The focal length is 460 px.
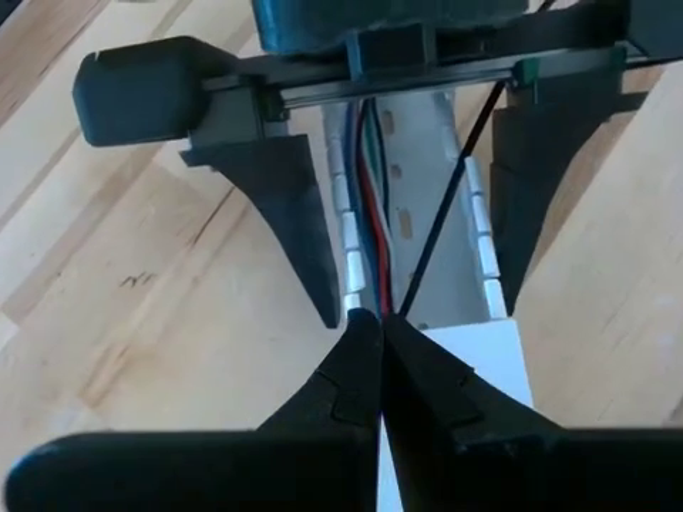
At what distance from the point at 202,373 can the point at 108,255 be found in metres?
0.074

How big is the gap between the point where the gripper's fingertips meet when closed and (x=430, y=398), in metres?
0.042

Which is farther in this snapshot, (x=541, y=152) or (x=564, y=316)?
(x=564, y=316)

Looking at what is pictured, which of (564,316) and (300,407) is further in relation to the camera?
(564,316)

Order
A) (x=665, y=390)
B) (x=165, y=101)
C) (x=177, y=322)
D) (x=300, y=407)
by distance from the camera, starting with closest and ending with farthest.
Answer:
(x=300, y=407), (x=165, y=101), (x=665, y=390), (x=177, y=322)

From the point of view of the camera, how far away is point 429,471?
0.223 feet

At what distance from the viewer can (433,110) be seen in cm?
19.9

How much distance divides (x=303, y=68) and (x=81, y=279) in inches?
5.91

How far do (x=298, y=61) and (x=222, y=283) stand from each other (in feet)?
0.342

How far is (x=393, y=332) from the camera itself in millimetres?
92

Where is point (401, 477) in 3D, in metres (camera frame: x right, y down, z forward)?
(0.011, 0.040, 0.083)

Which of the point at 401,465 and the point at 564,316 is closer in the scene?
the point at 401,465

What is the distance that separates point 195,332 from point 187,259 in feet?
0.111

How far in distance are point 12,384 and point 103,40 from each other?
0.599ft

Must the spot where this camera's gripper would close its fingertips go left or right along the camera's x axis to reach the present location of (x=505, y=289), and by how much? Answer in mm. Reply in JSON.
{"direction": "right", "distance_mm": 47}

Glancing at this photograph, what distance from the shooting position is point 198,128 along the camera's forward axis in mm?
141

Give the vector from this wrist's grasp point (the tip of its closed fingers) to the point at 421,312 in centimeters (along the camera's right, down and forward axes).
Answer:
(2.3, 0.4, 8.1)

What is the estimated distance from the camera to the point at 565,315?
185 mm

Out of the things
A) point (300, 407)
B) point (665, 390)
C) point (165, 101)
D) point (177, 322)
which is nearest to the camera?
point (300, 407)

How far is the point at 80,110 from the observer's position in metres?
0.135

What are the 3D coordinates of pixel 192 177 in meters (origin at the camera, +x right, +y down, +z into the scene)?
(-0.072, -0.038, 0.223)

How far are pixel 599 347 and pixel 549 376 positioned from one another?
0.073 feet

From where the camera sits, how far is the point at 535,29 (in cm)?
13.5

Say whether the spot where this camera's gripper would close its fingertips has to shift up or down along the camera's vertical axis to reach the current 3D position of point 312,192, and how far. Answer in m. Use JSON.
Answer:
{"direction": "up", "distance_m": 0.040}

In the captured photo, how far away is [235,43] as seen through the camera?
239 millimetres

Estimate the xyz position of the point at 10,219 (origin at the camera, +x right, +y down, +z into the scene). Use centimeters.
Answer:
(-16.7, -1.8, 23.1)

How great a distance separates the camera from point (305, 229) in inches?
6.22
